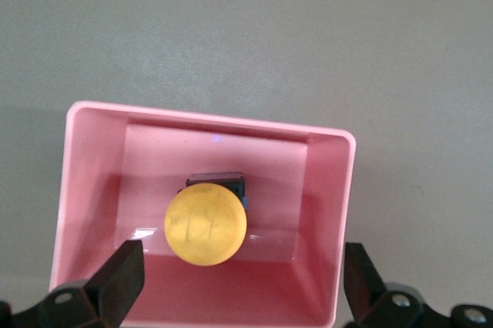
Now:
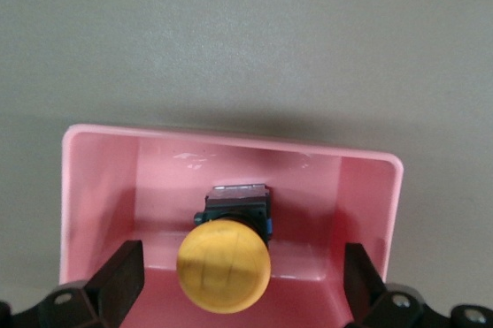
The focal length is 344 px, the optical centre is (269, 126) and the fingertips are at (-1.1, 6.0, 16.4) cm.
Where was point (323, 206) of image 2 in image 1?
[291, 192]
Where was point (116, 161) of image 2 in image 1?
[108, 143]
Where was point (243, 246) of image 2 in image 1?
[223, 203]
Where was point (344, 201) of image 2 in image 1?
[310, 184]
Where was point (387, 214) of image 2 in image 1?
[343, 183]
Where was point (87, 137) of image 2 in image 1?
[88, 113]
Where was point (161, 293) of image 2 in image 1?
[152, 275]
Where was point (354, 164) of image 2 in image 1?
[317, 146]
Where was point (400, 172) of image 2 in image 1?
[353, 147]
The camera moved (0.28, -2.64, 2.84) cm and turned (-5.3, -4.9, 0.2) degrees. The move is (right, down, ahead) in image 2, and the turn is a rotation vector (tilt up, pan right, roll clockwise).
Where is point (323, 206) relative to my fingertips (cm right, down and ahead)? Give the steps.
In image 1: (291, 192)
Lens distortion: small
Corrected for the turn = (291, 192) rotated by (5.3, 4.9, -0.2) degrees = (320, 160)
Shift in y = 160 - 206 = -46 px
Pixels from centre = 160 - 126 = 34 px
Depth = (focal length * move down - pixels from centre * move ahead) / shift = (344 * (-2.64) - 34 * 2.84) / (-46) = (-908.16 - 96.56) / (-46) = -1004.72 / (-46) = 21.8 cm
Right of the camera = (x - centre x) * depth / focal length = (323 - 269) * 21.8 / 344 = 3.4 cm
Down from the camera = (y - centre y) * depth / focal length = (206 - 126) * 21.8 / 344 = 5.1 cm
Offset = (right, down, depth) - fingertips = (3.4, 5.1, 21.8) - (-1.1, 6.0, 16.4) = (4.5, -0.9, 5.4) cm
Would the fingertips close on that exact spot? no
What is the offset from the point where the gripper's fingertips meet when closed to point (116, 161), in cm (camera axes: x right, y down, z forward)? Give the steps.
In image 1: (108, 143)
Lens distortion: small
Corrected for the turn = (108, 143) rotated by (5.3, 4.9, -0.2) degrees = (143, 112)
Shift in y = 112 - 161 = -49 px
Pixels from centre = 112 - 126 = -14 px
Depth = (focal length * move down - pixels from centre * move ahead) / shift = (344 * (-2.64) - (-14) * 2.84) / (-49) = (-908.16 - (-39.76)) / (-49) = -868.4 / (-49) = 17.7 cm
Right of the camera = (x - centre x) * depth / focal length = (116 - 269) * 17.7 / 344 = -7.9 cm
Down from the camera = (y - centre y) * depth / focal length = (161 - 126) * 17.7 / 344 = 1.8 cm
Offset = (right, down, depth) - fingertips = (-7.9, 1.8, 17.7) - (-1.1, 6.0, 16.4) = (-6.8, -4.2, 1.3) cm
Would the fingertips close on that exact spot? no
